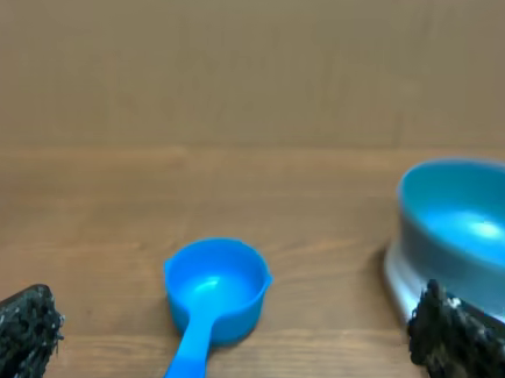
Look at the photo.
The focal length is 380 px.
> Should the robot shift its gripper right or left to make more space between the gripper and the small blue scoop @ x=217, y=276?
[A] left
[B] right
B
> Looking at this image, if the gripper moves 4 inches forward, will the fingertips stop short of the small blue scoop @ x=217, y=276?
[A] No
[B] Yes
B
